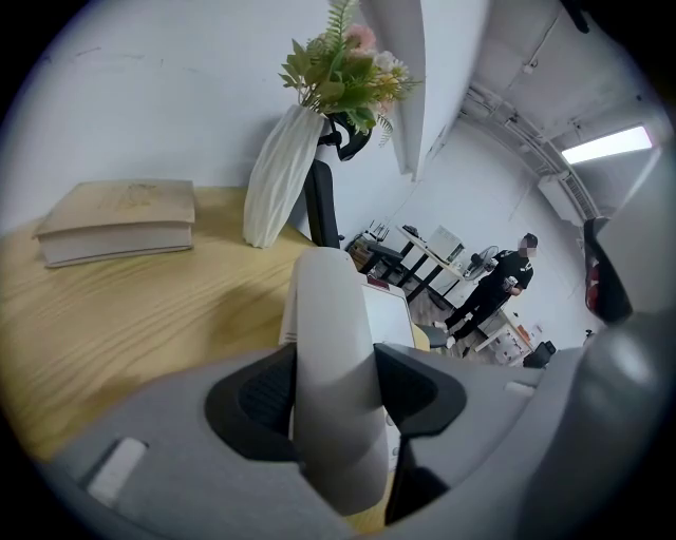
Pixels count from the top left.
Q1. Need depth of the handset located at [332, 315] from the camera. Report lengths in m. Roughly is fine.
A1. About 0.11 m.

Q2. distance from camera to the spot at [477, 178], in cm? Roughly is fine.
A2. About 232 cm.

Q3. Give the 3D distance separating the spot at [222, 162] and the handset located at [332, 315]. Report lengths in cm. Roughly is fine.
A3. About 46 cm.

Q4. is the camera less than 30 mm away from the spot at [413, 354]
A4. No.

